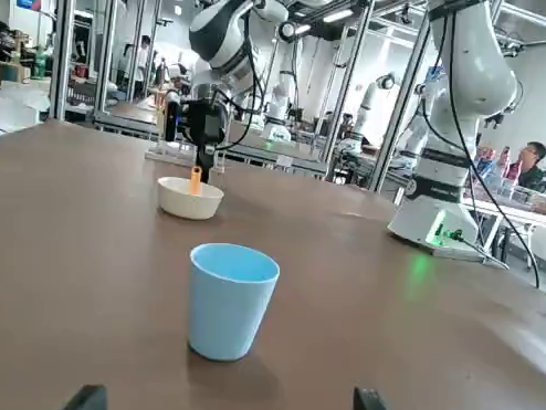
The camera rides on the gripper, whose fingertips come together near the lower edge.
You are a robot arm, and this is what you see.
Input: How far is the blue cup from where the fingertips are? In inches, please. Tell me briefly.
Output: 7.7 inches.
